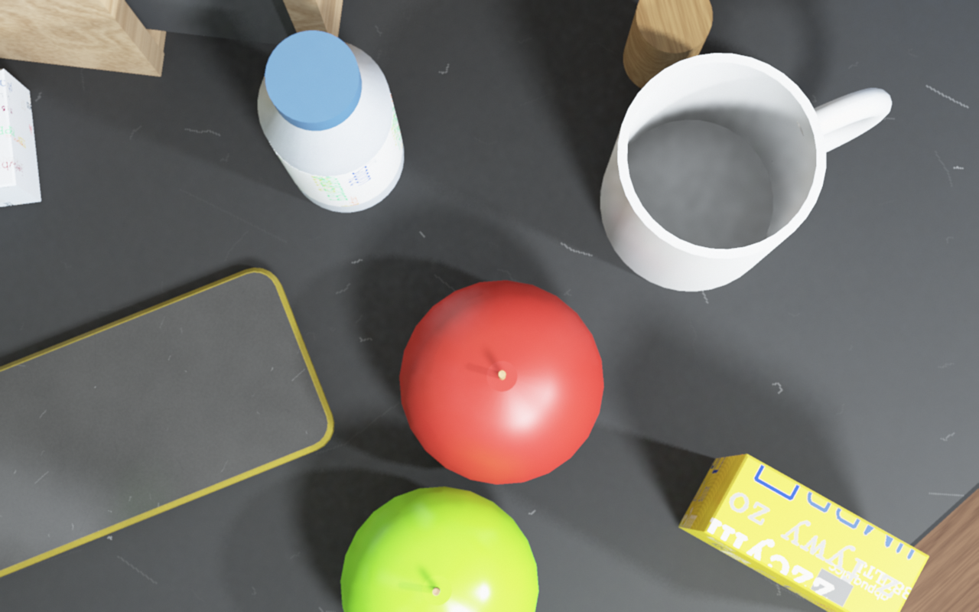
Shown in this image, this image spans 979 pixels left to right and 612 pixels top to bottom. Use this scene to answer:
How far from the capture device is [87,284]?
0.68 metres

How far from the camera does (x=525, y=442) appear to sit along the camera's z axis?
61.3 cm

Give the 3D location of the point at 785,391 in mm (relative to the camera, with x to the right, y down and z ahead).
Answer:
(115, 33, 677)

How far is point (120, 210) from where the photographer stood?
685 millimetres

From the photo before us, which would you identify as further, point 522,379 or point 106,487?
point 106,487

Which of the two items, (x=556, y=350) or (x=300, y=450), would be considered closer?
(x=556, y=350)

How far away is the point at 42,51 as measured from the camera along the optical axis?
0.67 m

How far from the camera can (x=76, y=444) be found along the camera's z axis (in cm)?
66.7

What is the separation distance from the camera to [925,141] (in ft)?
2.25

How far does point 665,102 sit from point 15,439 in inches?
10.90

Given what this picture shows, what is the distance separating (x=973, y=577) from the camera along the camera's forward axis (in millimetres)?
1461

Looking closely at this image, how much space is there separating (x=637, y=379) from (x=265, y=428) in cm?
14.4

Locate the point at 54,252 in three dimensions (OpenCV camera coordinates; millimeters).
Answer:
(-170, -21, 683)

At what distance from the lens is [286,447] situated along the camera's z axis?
2.187 feet

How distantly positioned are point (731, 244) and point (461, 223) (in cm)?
10.5

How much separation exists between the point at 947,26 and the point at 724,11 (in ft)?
0.29
